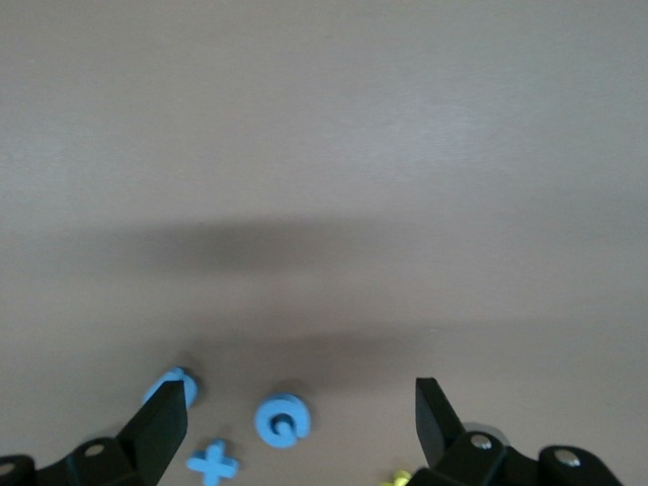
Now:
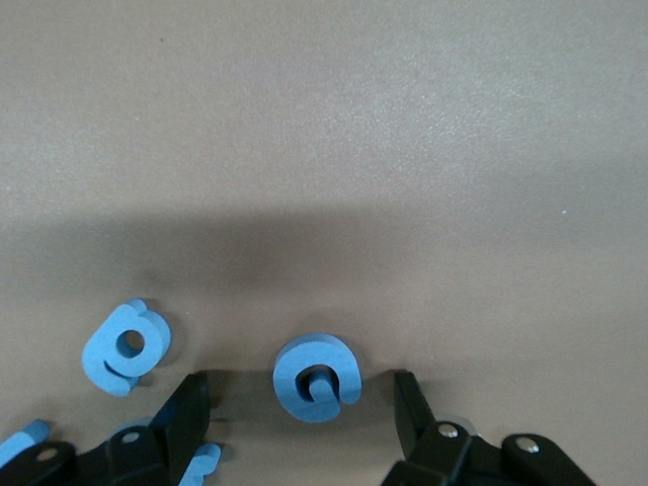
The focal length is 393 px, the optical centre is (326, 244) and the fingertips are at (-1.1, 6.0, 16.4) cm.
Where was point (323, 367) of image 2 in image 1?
[286, 413]
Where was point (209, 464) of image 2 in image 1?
[227, 470]
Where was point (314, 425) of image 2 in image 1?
[282, 448]
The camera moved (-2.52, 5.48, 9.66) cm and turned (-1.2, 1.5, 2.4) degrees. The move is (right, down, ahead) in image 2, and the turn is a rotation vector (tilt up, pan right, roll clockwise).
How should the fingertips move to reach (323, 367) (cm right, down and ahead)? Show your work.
Match in image 1: (286, 413)
Lens distortion: small
Without the rotation = (286, 413) rotated by (1.2, -1.5, -2.4) degrees = (283, 406)
Shift in x = 283 - 323 = -40 px
Pixels from centre = 283 - 326 = -43 px
Depth = (focal length × move right - pixels from centre × move ahead) / shift = (393 × (-2.52) - (-43) × 9.66) / (-40) = (-990.36 - (-415.38)) / (-40) = -574.98 / (-40) = 14.4 cm
Right of the camera = (x - centre x) × depth / focal length = (323 - 326) × 14.4 / 393 = -0.1 cm
Down from the camera = (y - centre y) × depth / focal length = (367 - 244) × 14.4 / 393 = 4.5 cm
From the fingertips = (right, down, depth) - fingertips = (-0.1, 4.5, 14.4) - (-1.1, 6.0, 16.4) = (1.0, -1.5, -2.0) cm
Between the fingers? maybe
